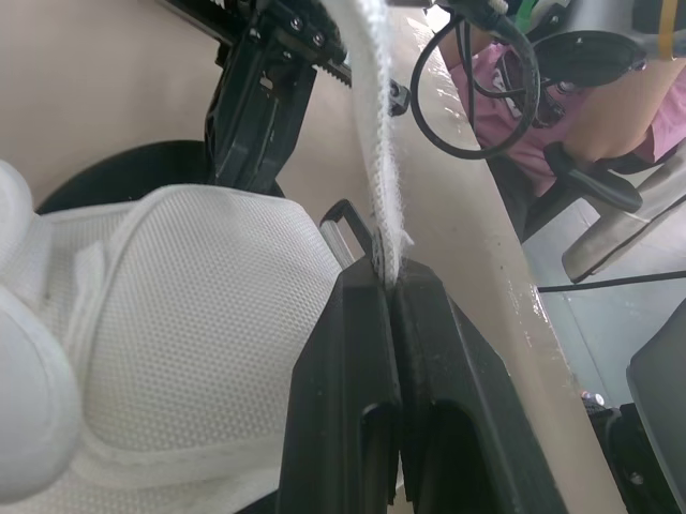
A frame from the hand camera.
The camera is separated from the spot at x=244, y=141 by 154 mm.
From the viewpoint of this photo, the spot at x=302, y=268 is 128 mm away.
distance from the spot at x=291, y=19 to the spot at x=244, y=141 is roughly 48 mm
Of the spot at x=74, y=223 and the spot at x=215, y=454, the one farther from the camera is the spot at x=74, y=223.
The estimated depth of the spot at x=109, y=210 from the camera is 120 mm.
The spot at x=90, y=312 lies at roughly 97 mm from the camera.
